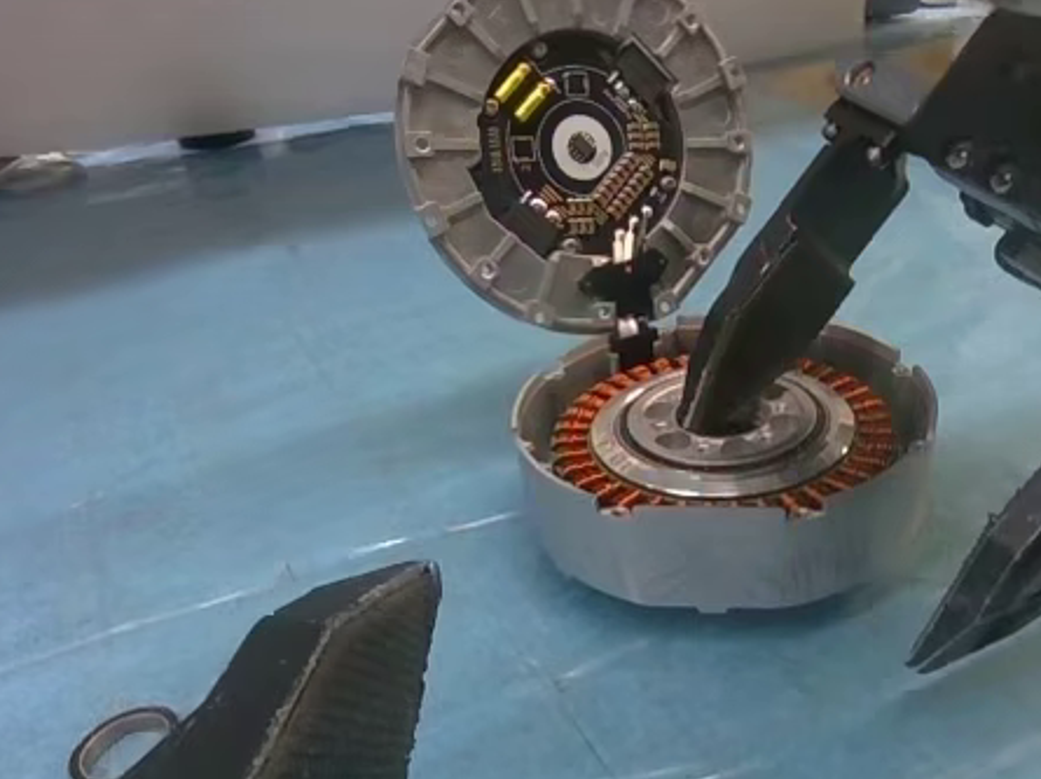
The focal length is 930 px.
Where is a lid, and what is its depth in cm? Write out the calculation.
Location: (571, 106)
Endpoints: (436, 22), (714, 251)
Size in pixels = √((714 - 436)² + (251 - 22)²) = 360 px
True size ≈ 8.6 cm
Distance from the camera = focal length · true size / size in pixels = 930 · 8.6 / 360 = 22.2 cm
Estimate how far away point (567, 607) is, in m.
0.200
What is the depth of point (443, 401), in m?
0.283
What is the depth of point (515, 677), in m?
0.183
